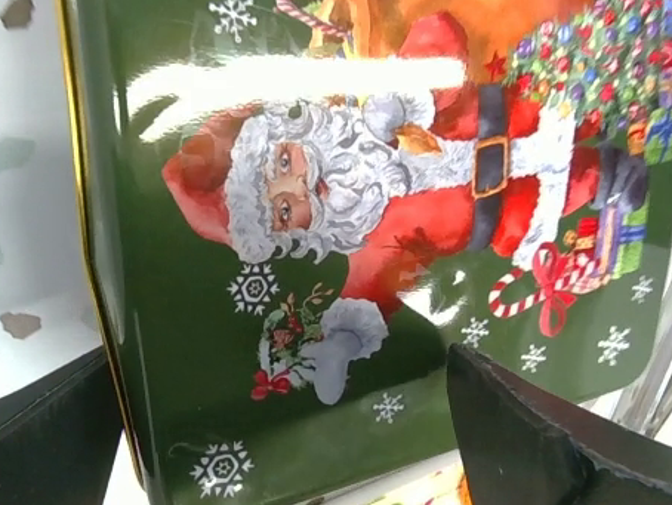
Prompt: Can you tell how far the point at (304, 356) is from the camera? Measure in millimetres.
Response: 131 millimetres

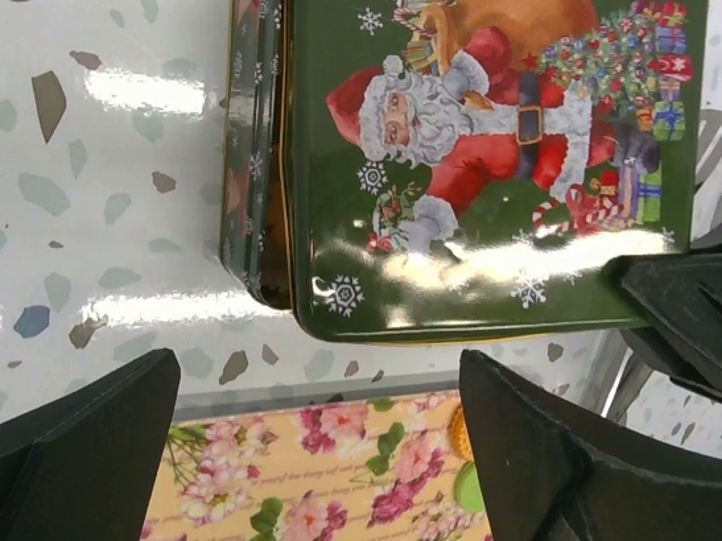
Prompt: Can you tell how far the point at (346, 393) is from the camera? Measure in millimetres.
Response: 306 millimetres

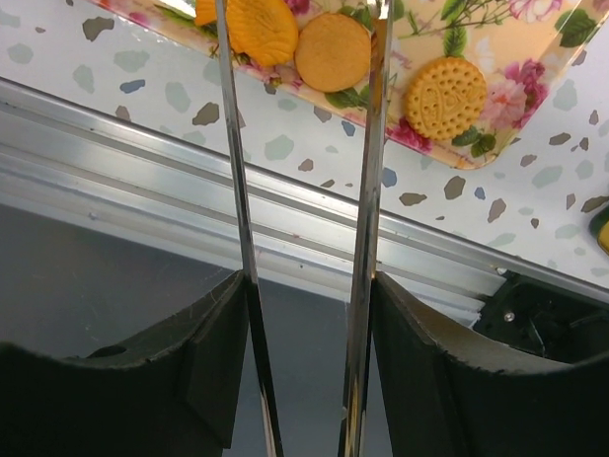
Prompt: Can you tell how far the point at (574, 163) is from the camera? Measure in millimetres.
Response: 266 millimetres

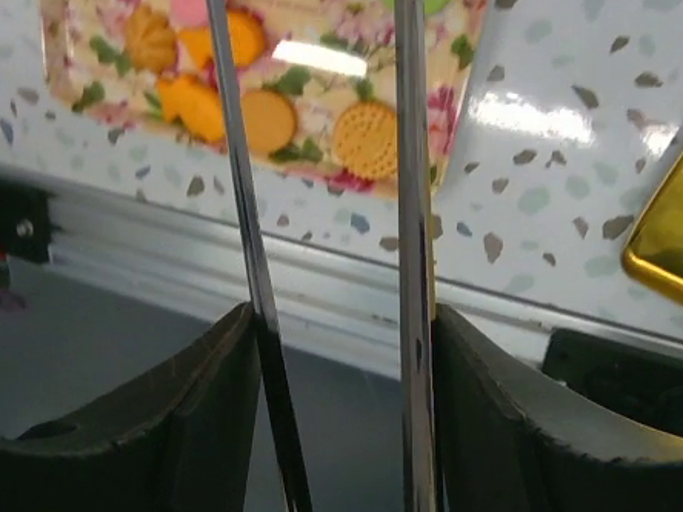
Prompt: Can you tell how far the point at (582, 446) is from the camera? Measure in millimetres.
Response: 62 millimetres

